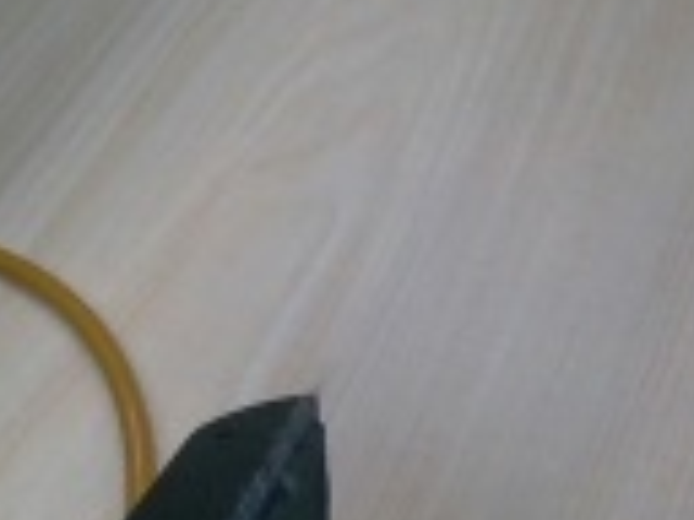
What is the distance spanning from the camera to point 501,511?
196mm

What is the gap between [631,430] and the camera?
0.655ft

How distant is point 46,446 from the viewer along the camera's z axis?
22.5cm

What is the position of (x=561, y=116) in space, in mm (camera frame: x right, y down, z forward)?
(46, -30, 250)

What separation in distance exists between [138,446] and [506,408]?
0.219ft

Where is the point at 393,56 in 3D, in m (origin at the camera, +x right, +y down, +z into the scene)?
(0.011, -0.045, 0.273)

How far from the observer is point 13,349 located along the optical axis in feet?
0.80

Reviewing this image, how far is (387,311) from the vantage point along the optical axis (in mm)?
228

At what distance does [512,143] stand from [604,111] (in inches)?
0.82

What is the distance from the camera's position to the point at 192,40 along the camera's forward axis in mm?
290

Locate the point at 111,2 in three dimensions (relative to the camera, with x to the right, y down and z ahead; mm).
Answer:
(-55, -61, 305)

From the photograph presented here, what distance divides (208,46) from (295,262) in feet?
0.23

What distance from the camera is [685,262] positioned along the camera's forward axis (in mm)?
220

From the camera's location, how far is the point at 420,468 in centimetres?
20.5

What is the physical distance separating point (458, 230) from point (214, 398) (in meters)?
0.06

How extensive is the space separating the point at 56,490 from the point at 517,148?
0.11 meters

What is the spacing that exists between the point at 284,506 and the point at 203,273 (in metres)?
0.16

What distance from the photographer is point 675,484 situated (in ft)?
0.63
